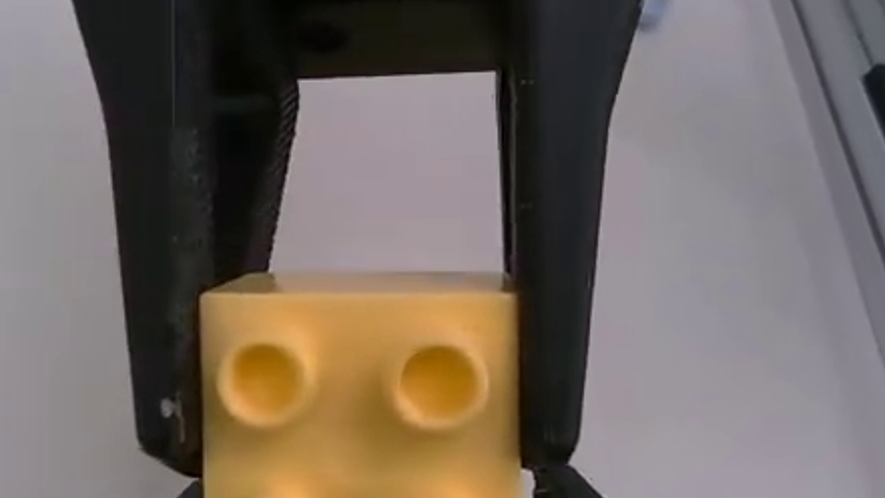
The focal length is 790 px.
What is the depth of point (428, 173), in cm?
34.1
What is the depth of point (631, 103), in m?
0.43
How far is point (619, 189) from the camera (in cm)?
38.2
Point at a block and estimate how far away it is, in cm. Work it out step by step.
Pixel: (362, 474)
Endpoints: (203, 480), (522, 480)
Span in the image = 522 - 203 = 319 px
Real span: about 3.1 cm
Depth = focal length * real span / span in the image = 790 * 3.1 / 319 = 7.7 cm
